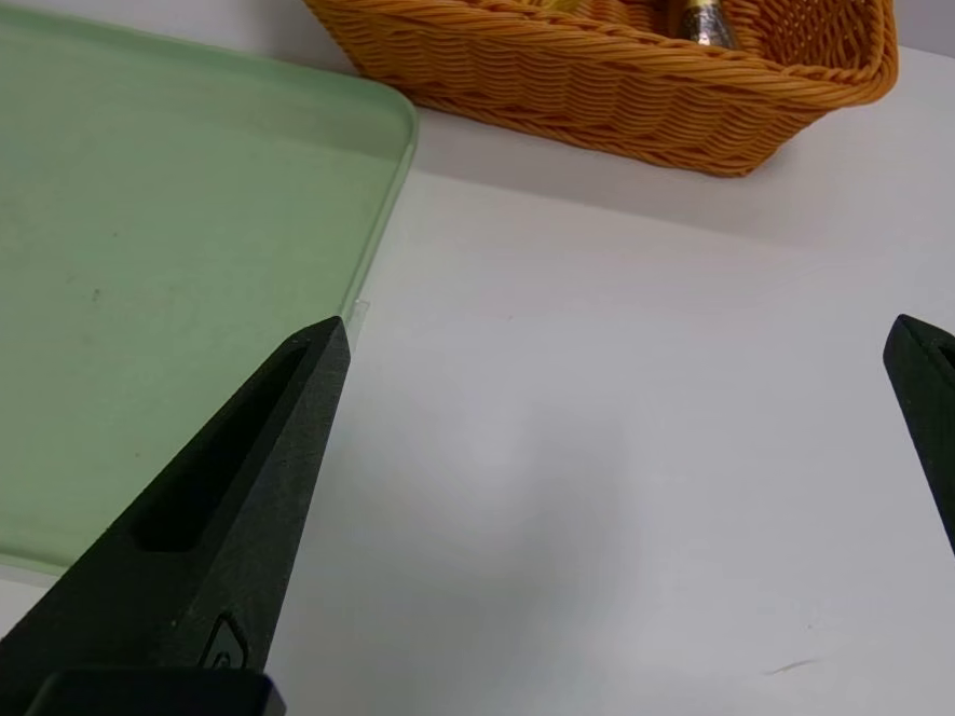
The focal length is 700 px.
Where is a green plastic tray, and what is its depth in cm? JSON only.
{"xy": [128, 184], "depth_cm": 32.7}
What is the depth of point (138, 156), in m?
0.336
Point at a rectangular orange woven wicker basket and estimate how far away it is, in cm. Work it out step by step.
Position in the image: (574, 77)
Edge pixels: (366, 76), (896, 76)
Size in pixels = 896 - 366 = 530 px
True size ≈ 25.8 cm
Depth = focal length * true size / size in pixels = 700 * 25.8 / 530 = 34.1 cm
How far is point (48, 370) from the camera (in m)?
0.276
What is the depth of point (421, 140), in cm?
36.9
